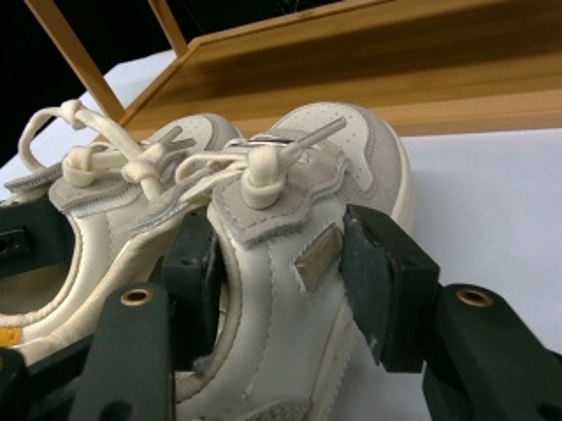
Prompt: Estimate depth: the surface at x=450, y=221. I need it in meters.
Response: 0.183 metres

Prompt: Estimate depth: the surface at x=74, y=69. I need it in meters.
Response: 0.332 metres

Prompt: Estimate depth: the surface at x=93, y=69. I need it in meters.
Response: 0.344 metres

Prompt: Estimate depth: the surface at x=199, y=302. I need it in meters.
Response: 0.069 metres

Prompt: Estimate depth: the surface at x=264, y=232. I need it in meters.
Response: 0.084 metres

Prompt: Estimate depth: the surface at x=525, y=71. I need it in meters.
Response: 0.235 metres

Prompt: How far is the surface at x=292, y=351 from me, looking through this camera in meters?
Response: 0.085 metres

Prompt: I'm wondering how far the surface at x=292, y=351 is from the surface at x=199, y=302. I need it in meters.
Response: 0.027 metres

